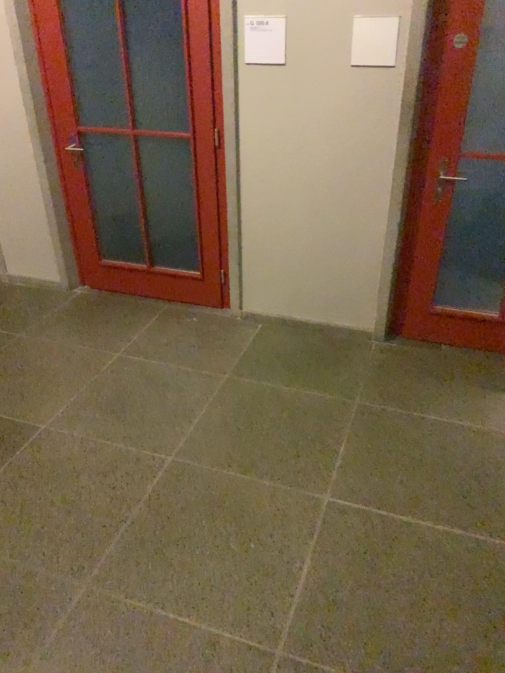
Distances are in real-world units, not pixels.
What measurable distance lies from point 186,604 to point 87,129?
2930mm

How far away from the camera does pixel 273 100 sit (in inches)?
115

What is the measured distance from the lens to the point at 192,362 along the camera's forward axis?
3209 mm

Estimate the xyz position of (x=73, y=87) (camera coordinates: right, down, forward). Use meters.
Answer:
(-1.19, -1.62, 3.74)

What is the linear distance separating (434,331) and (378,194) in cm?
89

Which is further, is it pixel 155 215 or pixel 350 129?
pixel 155 215

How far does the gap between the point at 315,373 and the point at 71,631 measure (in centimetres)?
173

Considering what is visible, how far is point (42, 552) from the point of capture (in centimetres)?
212

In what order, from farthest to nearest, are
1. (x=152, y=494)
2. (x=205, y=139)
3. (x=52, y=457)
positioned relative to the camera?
(x=205, y=139), (x=52, y=457), (x=152, y=494)

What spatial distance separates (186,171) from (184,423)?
4.97 ft

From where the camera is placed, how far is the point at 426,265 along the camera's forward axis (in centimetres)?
318

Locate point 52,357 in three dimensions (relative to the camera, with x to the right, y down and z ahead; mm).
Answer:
(-1160, 165, 3270)

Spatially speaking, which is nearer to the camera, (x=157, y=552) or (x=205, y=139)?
(x=157, y=552)

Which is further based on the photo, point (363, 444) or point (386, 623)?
point (363, 444)

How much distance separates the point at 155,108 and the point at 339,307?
162 centimetres

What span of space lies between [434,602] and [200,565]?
83 centimetres

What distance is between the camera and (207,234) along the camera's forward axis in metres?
3.48

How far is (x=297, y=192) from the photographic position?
3.14 m

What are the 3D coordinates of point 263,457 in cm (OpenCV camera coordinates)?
(5, 58, 255)

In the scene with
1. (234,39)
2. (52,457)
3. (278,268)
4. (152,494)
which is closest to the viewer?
(152,494)

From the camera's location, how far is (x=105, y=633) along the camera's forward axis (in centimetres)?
185

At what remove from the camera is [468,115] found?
8.95 ft

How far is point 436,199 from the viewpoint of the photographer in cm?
298
